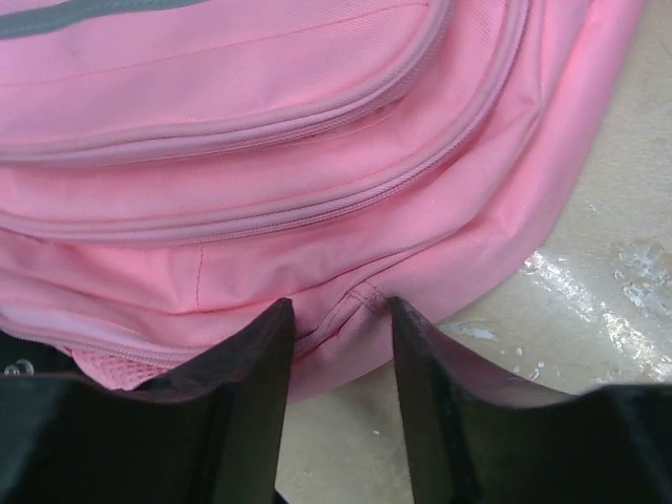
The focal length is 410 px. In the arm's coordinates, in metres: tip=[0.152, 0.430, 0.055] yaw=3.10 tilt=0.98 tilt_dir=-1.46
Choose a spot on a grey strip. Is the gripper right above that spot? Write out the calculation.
Grey strip: pixel (45, 20)
Where the gripper would land: (341, 308)
Offset right in the image ≈ -0.118 m
Offset up in the image ≈ 0.114 m
Image right, in the arm's axes = (cos(yaw), sin(yaw)) = (cos(3.10), sin(3.10)) = (-0.999, 0.042)
Image up, in the arm's axes = (-sin(yaw), cos(yaw)) = (-0.042, -0.999)
Move = offset right × image right + offset up × image up = -0.118 × (-0.999, 0.042) + 0.114 × (-0.042, -0.999) = (0.113, -0.119) m
New position = tip + move = (0.152, 0.430) + (0.113, -0.119) = (0.265, 0.311) m
Distance to move = √(0.113² + (-0.119)²) = 0.164 m
Lined up (within 0.02 m)? 0.164 ≥ 0.02, so no
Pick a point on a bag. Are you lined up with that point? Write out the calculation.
Bag: pixel (213, 160)
Where the gripper would land: (341, 308)
Offset right in the image ≈ -0.046 m
Offset up in the image ≈ 0.054 m
Image right, in the arm's axes = (cos(yaw), sin(yaw)) = (cos(3.10), sin(3.10)) = (-0.999, 0.042)
Image up, in the arm's axes = (-sin(yaw), cos(yaw)) = (-0.042, -0.999)
Move = offset right × image right + offset up × image up = -0.046 × (-0.999, 0.042) + 0.054 × (-0.042, -0.999) = (0.044, -0.056) m
New position = tip + move = (0.152, 0.430) + (0.044, -0.056) = (0.196, 0.374) m
Distance to move = √(0.044² + (-0.056)²) = 0.071 m
Lined up (within 0.02 m)? 0.071 ≥ 0.02, so no
